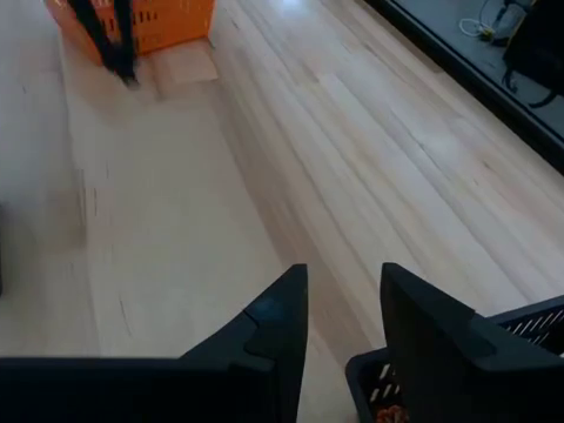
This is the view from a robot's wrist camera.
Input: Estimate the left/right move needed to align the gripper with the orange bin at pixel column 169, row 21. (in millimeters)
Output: Left by 145 mm.
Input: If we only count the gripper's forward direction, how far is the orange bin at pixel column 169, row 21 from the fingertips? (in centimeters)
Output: 32.2 cm.
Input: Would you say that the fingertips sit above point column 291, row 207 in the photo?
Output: No.
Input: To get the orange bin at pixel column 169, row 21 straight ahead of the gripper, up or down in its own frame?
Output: Up.
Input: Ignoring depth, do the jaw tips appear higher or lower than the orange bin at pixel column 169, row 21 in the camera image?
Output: Lower.
